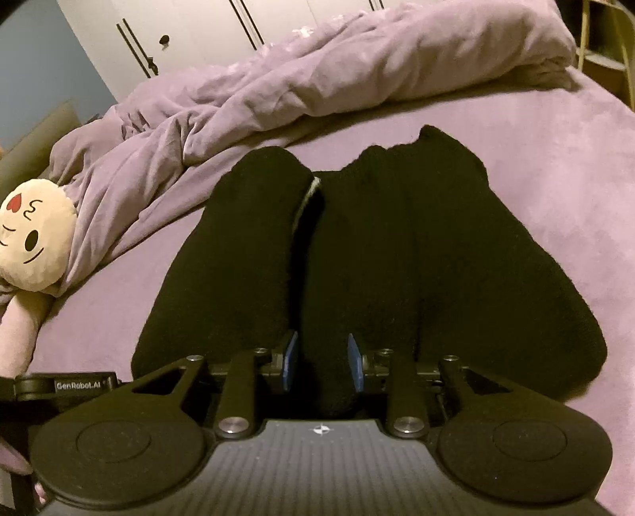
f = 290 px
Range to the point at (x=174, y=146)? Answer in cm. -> The depth is 47.5 centimetres.
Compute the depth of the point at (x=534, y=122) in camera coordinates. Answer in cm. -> The depth is 28.4 centimetres.
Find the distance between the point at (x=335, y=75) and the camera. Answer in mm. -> 378 millimetres from the camera.
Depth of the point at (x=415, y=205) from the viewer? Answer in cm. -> That's 19.0 centimetres.
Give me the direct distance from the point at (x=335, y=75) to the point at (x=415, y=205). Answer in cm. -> 31.3 centimetres
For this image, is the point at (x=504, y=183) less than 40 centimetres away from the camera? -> Yes
